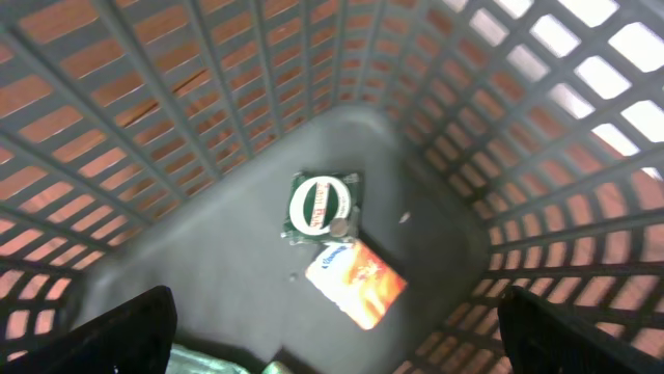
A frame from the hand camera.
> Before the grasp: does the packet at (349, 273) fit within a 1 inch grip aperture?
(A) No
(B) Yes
A
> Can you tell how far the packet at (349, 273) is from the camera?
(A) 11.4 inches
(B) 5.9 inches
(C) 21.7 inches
A
